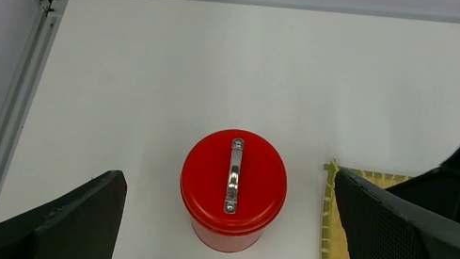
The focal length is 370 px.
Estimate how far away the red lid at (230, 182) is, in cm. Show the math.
Real size ≈ 10.5 cm
Edges: (181, 182), (286, 182)
Size in the image = 286 - 181 = 105 px
Distance = focal length · real size / size in the image = 370 · 10.5 / 105 = 37.0 cm
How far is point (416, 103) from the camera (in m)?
0.598
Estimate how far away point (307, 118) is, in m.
0.581
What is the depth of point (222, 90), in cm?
60.0
